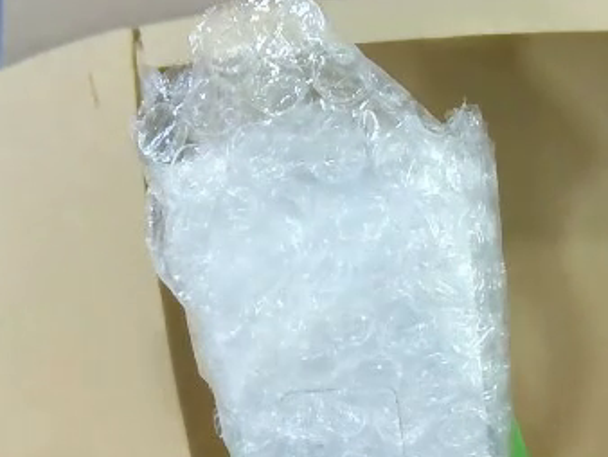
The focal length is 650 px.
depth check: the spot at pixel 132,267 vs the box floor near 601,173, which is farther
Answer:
The box floor near 601,173 lies farther out.
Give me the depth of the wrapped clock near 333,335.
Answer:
It's about 103 mm away.
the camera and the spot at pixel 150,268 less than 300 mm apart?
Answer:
yes
